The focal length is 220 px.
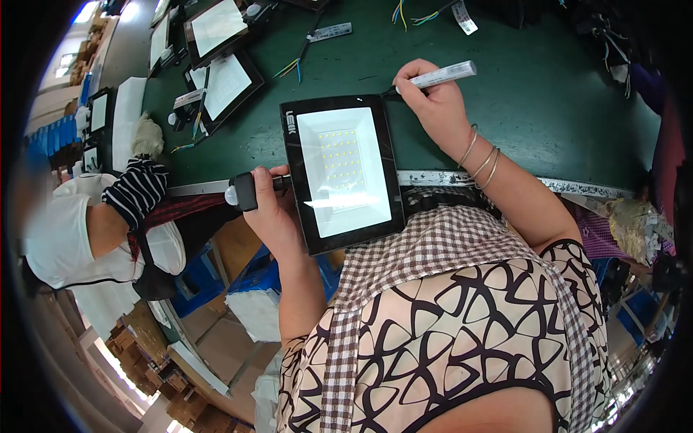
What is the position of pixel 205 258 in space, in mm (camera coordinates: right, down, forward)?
(-1140, 319, 1401)

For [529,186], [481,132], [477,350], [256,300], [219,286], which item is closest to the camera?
[477,350]

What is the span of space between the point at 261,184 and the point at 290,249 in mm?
81

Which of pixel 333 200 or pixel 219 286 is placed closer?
pixel 333 200

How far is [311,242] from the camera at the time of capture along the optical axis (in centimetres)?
25.5

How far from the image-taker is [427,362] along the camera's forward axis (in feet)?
0.45

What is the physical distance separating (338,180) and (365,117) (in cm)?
8.9

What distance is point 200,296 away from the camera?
1.28m

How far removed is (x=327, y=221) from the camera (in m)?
0.26

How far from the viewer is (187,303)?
116.9 cm

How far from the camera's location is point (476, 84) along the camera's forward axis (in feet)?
0.79

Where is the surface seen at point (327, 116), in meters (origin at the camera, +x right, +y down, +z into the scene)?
(-0.033, -0.122, 0.252)

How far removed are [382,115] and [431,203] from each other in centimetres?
14.1

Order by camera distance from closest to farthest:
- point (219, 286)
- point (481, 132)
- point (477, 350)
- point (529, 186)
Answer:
point (477, 350) < point (529, 186) < point (481, 132) < point (219, 286)

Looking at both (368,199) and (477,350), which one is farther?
(368,199)

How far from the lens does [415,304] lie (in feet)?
0.51

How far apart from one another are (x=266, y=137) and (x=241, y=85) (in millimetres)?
103

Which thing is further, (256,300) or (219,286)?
(219,286)

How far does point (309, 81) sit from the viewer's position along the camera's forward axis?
284mm

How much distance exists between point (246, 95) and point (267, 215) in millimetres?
206

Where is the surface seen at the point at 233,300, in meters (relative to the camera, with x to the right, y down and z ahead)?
(-0.492, 0.342, 0.762)

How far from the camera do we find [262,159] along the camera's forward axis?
33.6 cm

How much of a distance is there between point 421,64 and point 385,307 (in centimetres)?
24.2
